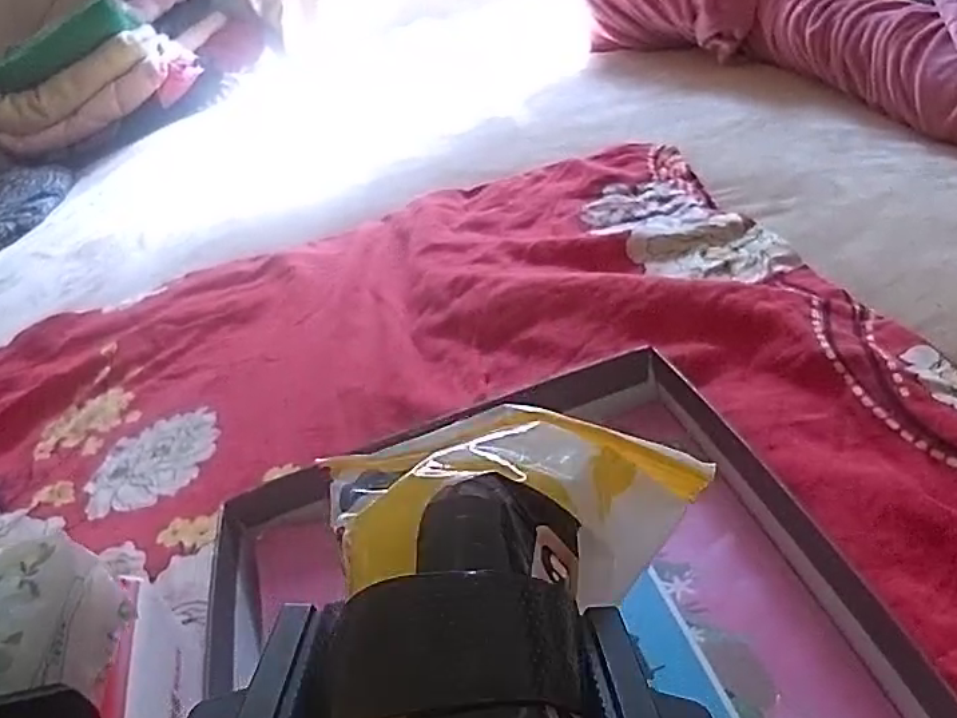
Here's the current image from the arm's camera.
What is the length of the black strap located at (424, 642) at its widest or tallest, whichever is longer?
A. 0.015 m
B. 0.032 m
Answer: B.
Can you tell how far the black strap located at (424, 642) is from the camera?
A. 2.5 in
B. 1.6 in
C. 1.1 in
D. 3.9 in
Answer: D.
